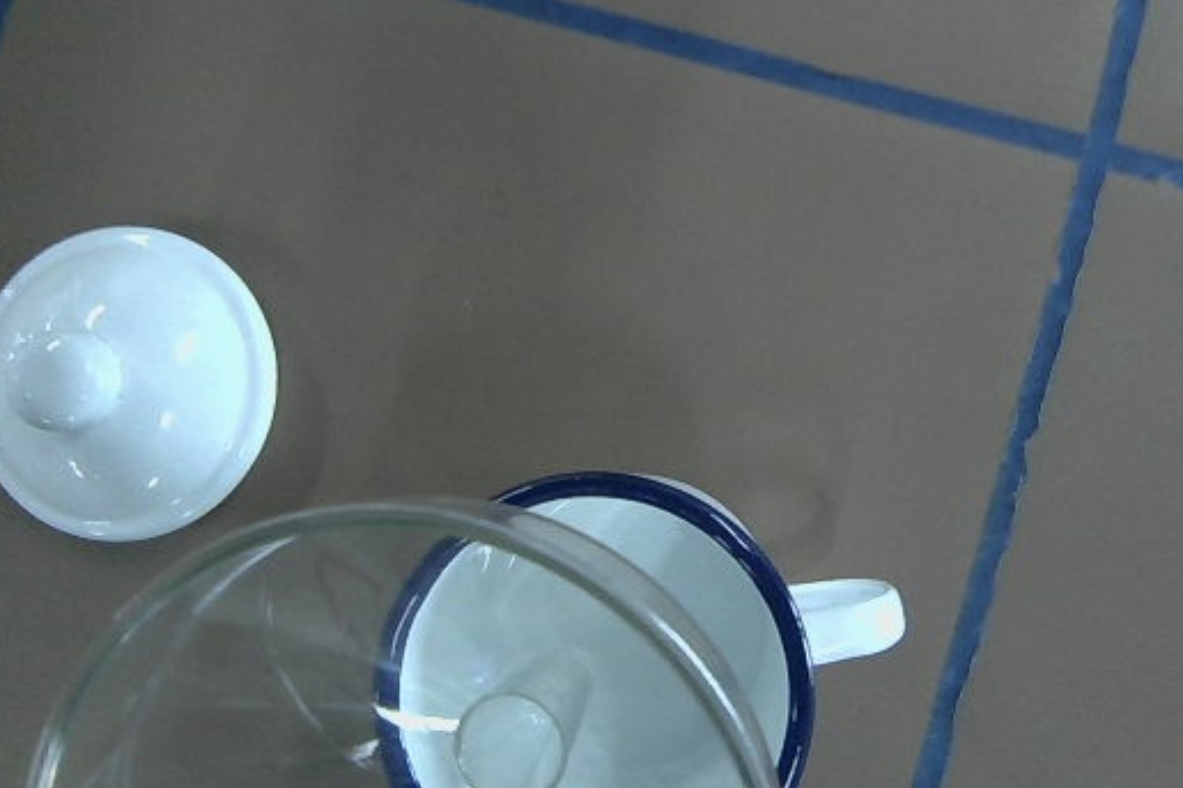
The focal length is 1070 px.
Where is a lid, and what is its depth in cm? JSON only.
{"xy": [127, 359], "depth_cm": 36.2}
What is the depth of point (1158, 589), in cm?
35.4
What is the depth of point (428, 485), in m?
0.371
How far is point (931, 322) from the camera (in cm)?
36.4
